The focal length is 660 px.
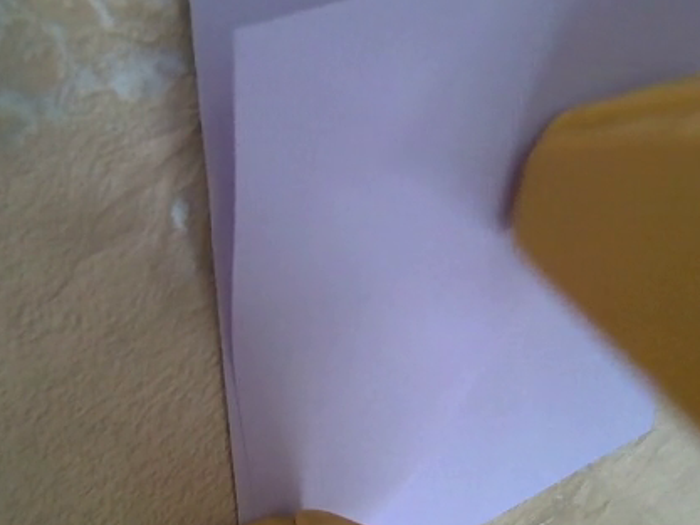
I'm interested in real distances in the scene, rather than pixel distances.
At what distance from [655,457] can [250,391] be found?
122 millimetres

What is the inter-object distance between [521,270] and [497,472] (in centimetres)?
4.1

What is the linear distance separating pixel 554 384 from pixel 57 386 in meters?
0.09

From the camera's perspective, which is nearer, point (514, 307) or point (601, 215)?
point (601, 215)

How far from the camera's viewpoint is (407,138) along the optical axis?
0.248 ft

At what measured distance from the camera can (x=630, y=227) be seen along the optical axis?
72 mm

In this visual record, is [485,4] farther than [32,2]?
Yes

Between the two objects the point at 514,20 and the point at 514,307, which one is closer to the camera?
the point at 514,20

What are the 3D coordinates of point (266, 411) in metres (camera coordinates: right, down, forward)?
(-0.010, 0.018, 0.078)

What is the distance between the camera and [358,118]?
0.07 metres

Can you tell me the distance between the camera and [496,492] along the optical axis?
0.395ft

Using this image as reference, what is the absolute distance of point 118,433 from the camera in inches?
2.68

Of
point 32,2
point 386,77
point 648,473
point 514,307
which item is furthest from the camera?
point 648,473

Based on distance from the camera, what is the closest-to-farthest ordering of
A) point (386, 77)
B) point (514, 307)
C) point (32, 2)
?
point (32, 2) → point (386, 77) → point (514, 307)

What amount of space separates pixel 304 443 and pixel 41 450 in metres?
0.03

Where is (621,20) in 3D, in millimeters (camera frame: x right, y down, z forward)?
(35, -31, 91)

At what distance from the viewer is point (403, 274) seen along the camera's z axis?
8.4 centimetres

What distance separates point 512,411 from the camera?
0.11 metres

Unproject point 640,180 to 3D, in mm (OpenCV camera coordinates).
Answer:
(29, -8, 70)

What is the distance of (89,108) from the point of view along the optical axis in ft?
0.18

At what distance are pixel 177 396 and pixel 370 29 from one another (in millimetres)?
44

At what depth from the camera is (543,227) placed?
8.2cm
